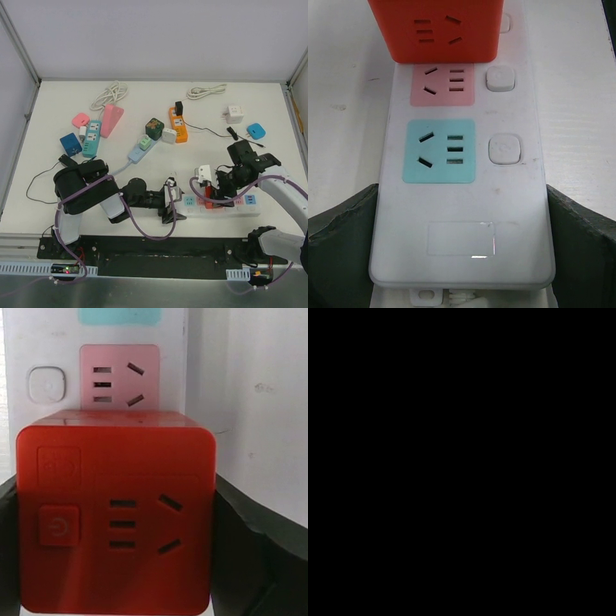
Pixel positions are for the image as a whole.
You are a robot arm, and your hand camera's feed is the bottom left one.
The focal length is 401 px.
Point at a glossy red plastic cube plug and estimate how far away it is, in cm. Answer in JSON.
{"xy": [115, 524], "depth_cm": 11.4}
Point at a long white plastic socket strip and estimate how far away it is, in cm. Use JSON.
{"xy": [52, 333], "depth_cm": 16.7}
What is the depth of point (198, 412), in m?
0.20
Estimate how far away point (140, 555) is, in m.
0.12
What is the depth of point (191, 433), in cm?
11.1
